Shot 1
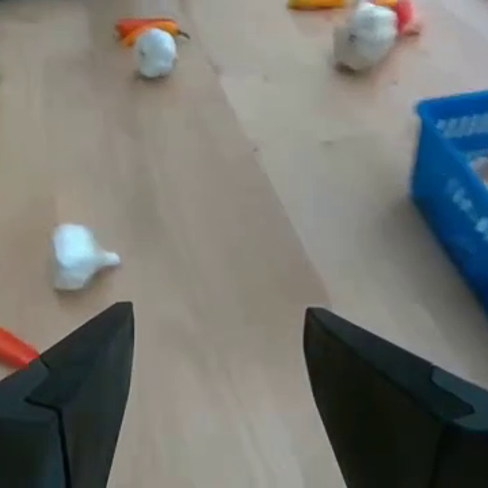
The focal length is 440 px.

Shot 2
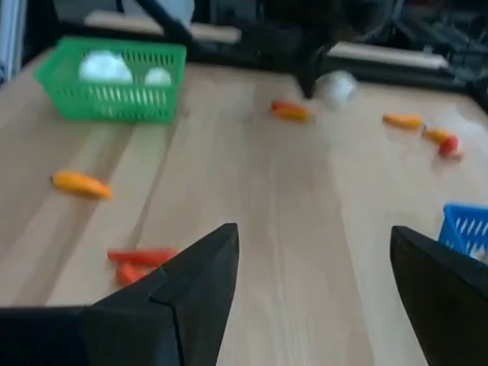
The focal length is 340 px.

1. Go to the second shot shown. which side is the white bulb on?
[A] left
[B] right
B
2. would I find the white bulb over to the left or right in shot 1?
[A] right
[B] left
B
